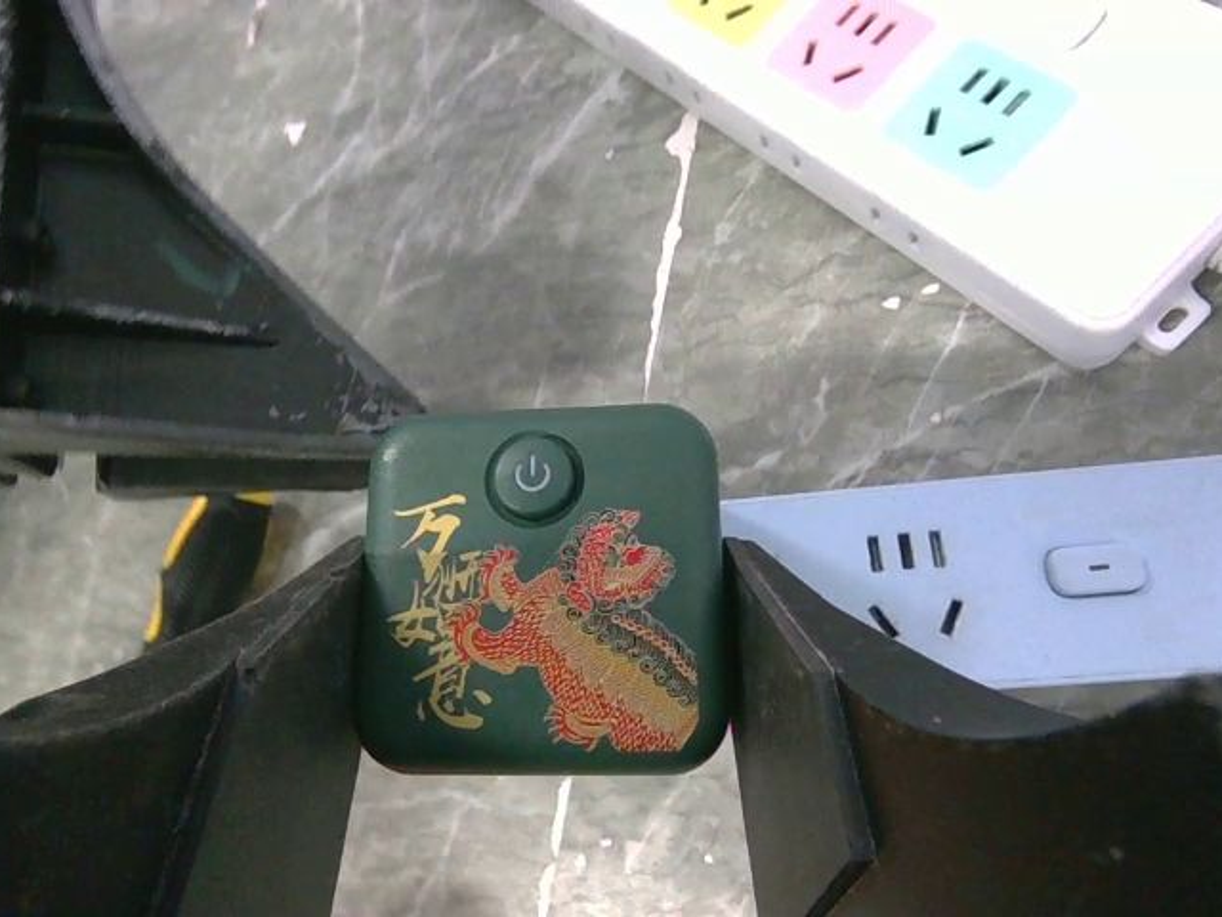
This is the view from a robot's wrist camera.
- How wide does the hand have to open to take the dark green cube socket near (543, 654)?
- 2 in.
